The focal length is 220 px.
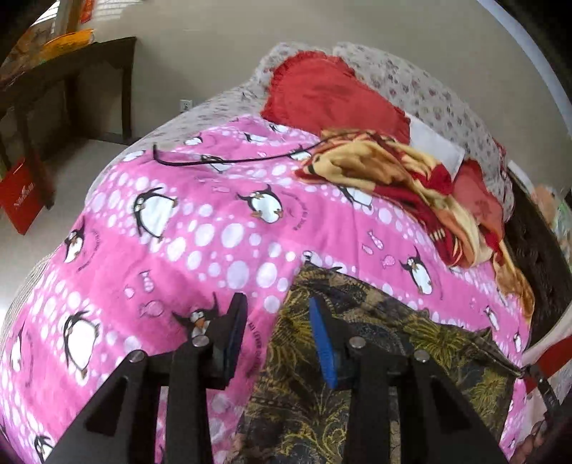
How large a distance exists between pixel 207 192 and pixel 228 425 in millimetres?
200

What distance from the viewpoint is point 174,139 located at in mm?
360

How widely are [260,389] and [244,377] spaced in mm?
20

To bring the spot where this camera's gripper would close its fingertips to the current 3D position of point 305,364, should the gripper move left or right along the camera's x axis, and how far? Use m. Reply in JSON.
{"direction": "right", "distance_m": 0.021}

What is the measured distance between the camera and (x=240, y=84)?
2.849 ft

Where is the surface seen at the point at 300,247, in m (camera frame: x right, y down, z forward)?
(0.021, 0.004, 0.188)

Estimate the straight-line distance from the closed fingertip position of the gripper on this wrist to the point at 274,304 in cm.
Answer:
4.0

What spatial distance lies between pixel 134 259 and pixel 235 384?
132mm

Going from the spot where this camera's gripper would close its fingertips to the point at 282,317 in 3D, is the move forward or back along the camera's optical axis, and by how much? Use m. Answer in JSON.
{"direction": "forward", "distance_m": 0.023}

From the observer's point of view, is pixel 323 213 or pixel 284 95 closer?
pixel 323 213

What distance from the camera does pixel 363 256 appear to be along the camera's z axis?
0.195 meters

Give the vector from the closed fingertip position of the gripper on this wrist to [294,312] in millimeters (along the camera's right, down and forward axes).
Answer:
(14, 17, 27)

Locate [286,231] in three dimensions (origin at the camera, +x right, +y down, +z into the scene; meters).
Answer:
(0.008, -0.011, 0.195)

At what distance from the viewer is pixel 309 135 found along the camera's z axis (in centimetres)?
44.9

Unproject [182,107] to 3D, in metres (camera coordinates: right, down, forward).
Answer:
(-0.546, -0.784, 1.002)

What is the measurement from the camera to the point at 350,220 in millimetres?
213

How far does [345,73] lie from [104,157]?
1.432 m

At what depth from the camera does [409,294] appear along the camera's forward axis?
0.601 feet

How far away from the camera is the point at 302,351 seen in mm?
142

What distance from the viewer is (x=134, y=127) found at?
3.688ft

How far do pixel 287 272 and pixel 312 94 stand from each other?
0.531 m

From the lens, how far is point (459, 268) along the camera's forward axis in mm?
238

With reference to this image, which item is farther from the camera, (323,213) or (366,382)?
(323,213)

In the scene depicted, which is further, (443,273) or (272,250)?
(443,273)

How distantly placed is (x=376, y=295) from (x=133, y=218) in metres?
0.231

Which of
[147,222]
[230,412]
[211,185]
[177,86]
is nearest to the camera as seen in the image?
[230,412]

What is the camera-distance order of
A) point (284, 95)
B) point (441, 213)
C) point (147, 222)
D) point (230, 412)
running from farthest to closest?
1. point (284, 95)
2. point (441, 213)
3. point (147, 222)
4. point (230, 412)
